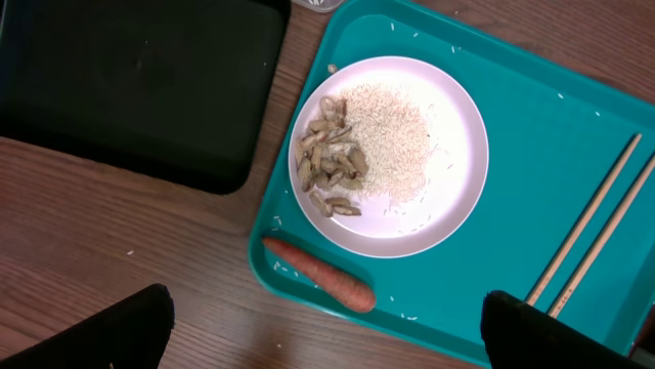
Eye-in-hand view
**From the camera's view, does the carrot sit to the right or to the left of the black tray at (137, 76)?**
right

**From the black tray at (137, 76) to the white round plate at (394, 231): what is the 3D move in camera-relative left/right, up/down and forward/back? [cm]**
24.7cm to the right, 14.9cm down and 2.3cm forward

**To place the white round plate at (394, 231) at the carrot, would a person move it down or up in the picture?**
down

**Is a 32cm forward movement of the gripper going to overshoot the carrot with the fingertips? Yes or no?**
yes

